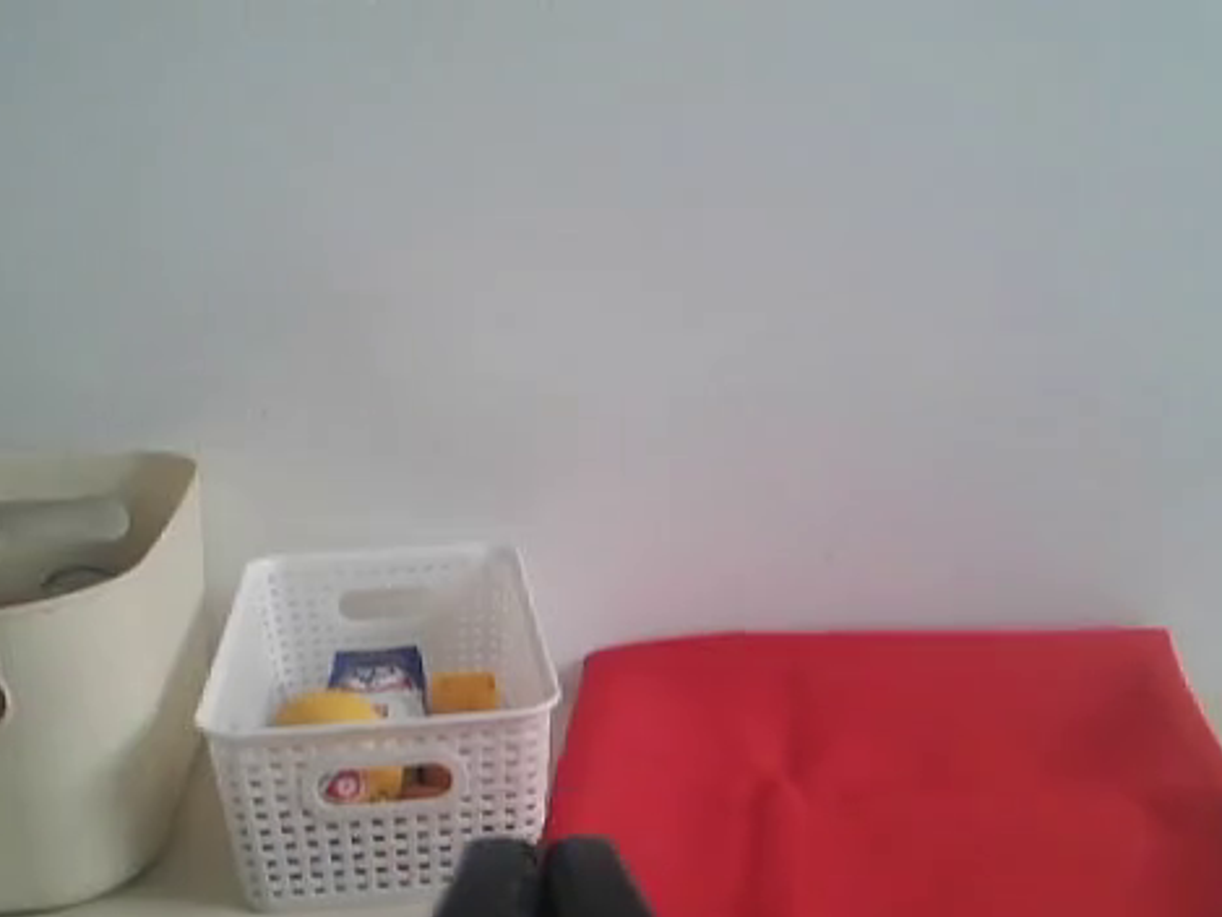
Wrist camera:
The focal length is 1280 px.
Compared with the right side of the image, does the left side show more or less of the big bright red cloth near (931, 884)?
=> less
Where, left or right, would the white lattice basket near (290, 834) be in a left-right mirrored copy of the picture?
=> right
